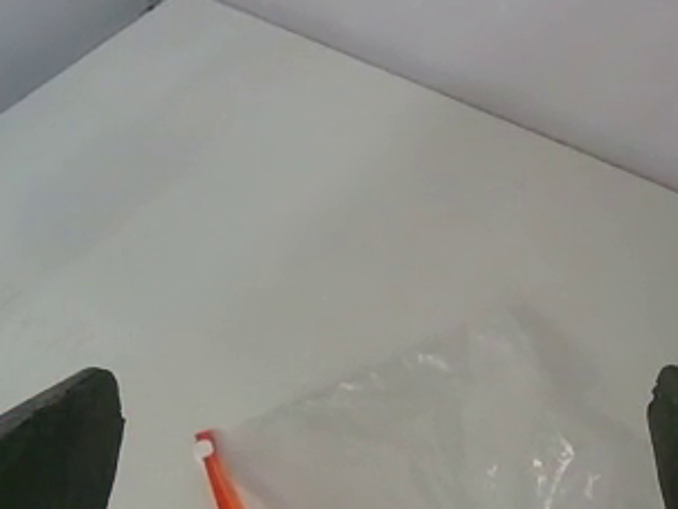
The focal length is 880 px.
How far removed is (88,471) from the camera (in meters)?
0.13

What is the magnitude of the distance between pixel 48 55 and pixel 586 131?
632 mm

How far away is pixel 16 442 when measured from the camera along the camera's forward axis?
0.358ft

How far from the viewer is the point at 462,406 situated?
666mm

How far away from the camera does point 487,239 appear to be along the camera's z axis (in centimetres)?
77.5

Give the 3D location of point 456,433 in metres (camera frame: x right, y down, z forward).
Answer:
(0.088, 0.134, 0.652)

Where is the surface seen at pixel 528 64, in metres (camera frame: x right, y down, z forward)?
(0.180, -0.180, 0.828)

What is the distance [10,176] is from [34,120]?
0.276 feet

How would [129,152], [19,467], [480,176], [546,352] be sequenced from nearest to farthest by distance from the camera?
[19,467]
[546,352]
[480,176]
[129,152]

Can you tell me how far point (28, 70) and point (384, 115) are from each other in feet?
1.44

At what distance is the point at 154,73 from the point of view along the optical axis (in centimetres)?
98.6

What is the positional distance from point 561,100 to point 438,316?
0.26m

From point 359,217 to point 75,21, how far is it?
48.6 centimetres

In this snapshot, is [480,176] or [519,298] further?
[480,176]

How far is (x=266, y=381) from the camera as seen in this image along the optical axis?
0.70 m

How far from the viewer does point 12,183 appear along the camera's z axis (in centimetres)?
89.1

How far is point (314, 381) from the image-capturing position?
697mm

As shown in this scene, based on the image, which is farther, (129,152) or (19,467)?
(129,152)

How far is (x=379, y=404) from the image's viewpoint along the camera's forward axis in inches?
26.63

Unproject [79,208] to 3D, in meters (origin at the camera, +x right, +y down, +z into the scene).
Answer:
(-0.245, -0.043, 0.856)

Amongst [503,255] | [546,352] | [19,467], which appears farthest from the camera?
[503,255]

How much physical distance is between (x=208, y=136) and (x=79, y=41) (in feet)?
0.95

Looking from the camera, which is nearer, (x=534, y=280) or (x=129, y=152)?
(x=534, y=280)
